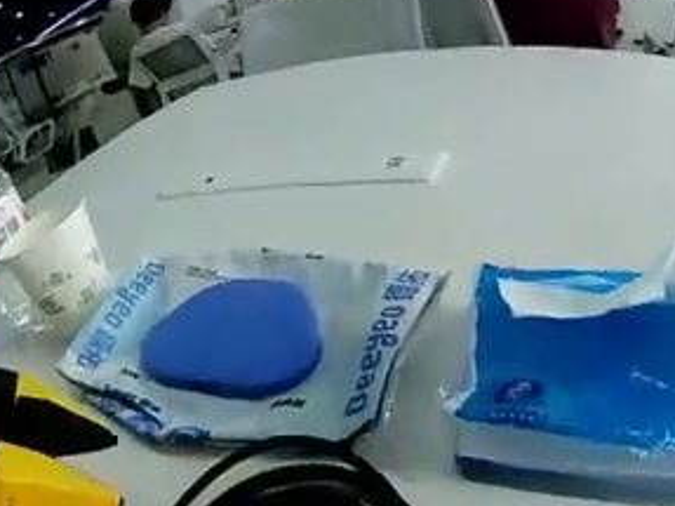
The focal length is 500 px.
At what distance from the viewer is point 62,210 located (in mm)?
341

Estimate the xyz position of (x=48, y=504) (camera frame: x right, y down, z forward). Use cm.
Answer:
(-8.1, 6.2, 10.5)

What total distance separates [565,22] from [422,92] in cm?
119.0

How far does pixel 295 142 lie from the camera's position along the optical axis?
0.57m

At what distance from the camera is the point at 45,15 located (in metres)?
4.58

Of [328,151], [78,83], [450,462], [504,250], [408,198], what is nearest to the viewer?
[450,462]

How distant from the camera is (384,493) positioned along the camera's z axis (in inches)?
6.64

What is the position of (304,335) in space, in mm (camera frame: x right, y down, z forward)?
(-17, 42, 254)

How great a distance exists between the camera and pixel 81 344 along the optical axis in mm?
294

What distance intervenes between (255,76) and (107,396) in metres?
0.96

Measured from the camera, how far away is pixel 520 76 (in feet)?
2.17

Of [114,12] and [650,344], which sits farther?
[114,12]

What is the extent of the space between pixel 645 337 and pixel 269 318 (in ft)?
0.62

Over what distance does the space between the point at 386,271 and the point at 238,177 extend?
291 millimetres

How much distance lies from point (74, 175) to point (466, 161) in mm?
716

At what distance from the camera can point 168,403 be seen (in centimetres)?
24.4

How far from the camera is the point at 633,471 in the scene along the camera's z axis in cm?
14.2

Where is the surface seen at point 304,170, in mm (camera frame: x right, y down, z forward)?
(-32, -82, 485)

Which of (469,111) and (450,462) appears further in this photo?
(469,111)

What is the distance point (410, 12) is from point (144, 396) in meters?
1.18

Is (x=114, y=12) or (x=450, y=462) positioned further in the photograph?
(x=114, y=12)

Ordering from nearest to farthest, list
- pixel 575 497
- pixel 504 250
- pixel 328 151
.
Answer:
pixel 575 497 → pixel 504 250 → pixel 328 151

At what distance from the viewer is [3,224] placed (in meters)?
0.32
